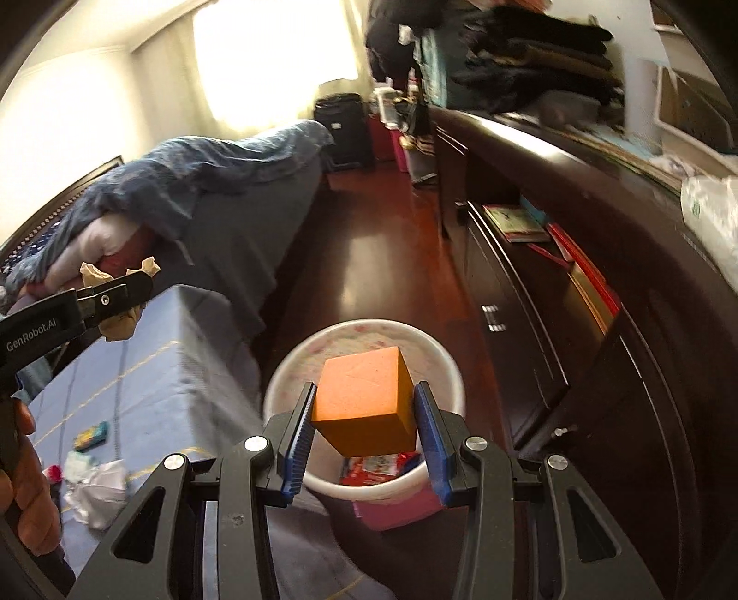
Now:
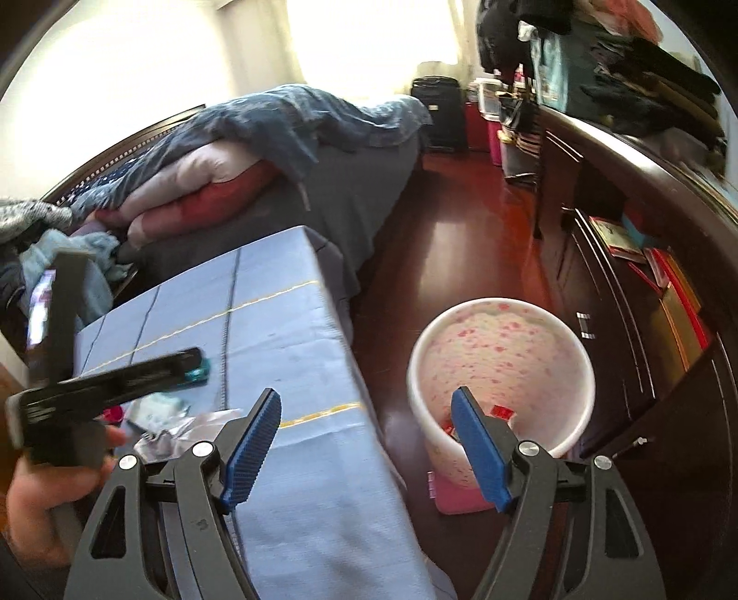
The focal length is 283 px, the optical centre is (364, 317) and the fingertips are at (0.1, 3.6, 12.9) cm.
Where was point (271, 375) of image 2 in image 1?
[143, 429]
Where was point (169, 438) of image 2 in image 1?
[83, 487]
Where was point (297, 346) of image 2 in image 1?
[159, 403]
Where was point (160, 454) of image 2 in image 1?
[77, 501]
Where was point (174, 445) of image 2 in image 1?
[85, 491]
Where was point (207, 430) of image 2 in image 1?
[105, 477]
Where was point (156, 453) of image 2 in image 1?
[75, 500]
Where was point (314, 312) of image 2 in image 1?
[172, 370]
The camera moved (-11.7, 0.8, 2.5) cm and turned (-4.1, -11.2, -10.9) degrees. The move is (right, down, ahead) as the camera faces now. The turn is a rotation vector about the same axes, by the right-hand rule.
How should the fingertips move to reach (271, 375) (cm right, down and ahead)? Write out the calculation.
In image 1: (143, 429)
Lens distortion: too large to triangulate
Depth ≈ 22.7 cm
Right of the camera ≈ -7.9 cm
Down from the camera ≈ 4.9 cm
From the fingertips = (right, down, depth) - fingertips = (-7.9, 4.9, 22.7) - (0.1, 3.6, 12.9) = (-8.0, 1.3, 9.8) cm
Is that point where the fingertips would close? no
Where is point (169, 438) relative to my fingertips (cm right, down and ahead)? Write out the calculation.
In image 1: (83, 487)
Lens distortion: too large to triangulate
Depth ≈ 16.2 cm
Right of the camera ≈ -14.7 cm
Down from the camera ≈ 9.2 cm
From the fingertips = (right, down, depth) - fingertips = (-14.7, 9.2, 16.2) - (0.1, 3.6, 12.9) = (-14.8, 5.6, 3.3) cm
Is that point where the fingertips would close? no
